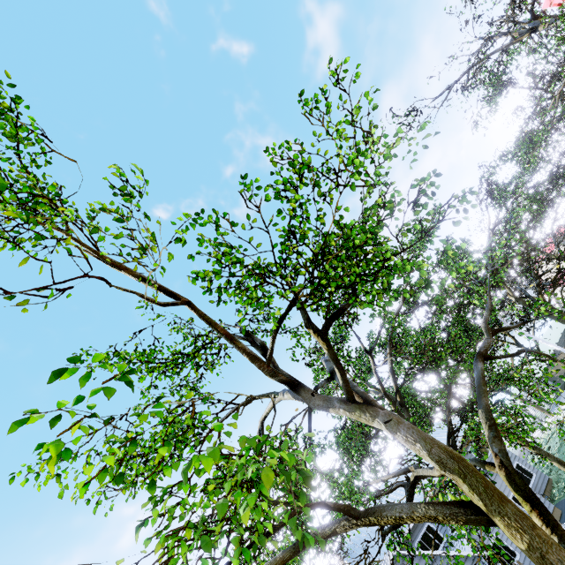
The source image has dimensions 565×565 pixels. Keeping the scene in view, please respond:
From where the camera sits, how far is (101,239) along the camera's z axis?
447 centimetres

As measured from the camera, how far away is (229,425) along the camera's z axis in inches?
113

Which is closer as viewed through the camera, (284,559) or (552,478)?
(284,559)

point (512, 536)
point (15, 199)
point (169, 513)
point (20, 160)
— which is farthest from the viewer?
point (15, 199)

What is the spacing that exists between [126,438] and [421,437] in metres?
4.49

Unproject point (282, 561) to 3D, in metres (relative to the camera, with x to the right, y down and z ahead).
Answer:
(-0.01, 5.22, 5.28)

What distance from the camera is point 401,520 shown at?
15.2 feet

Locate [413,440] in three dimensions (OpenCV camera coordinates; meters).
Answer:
(2.22, 2.67, 4.78)

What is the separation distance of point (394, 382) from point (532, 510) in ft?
38.0

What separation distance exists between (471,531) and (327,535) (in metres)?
3.87

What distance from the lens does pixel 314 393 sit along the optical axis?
642 centimetres

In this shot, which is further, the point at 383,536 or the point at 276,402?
the point at 276,402

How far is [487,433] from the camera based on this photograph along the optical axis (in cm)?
501

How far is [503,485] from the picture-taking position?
66.0ft

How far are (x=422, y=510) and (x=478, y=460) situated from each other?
1541mm

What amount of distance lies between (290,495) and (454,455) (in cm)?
290

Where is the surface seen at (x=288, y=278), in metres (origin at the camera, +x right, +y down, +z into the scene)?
(0.11, -0.08, 5.62)

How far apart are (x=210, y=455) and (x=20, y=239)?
698cm

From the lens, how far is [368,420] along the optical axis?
5320 millimetres

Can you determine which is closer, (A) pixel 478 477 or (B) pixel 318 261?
(A) pixel 478 477

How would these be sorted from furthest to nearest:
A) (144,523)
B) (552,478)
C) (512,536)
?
1. (552,478)
2. (512,536)
3. (144,523)

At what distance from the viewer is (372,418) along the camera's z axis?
17.4 feet

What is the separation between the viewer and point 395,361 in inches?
745
